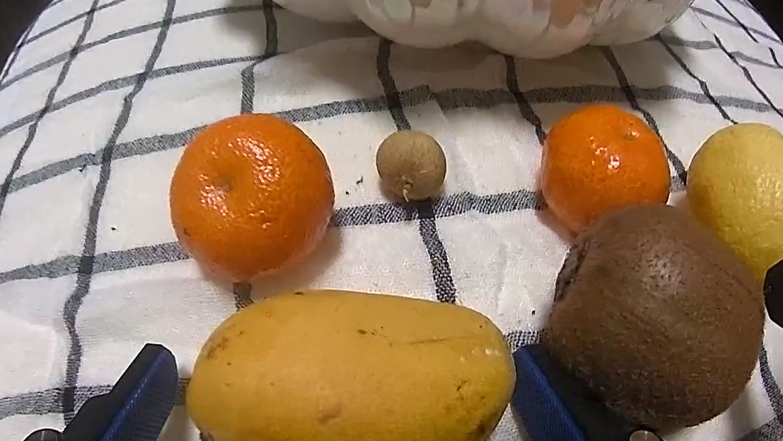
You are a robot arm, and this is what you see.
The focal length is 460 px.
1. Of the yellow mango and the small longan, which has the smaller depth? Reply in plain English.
Pretty sure it's the yellow mango.
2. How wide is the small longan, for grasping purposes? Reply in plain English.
2.2 centimeters, roughly.
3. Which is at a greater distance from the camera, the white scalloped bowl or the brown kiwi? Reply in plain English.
That would be the white scalloped bowl.
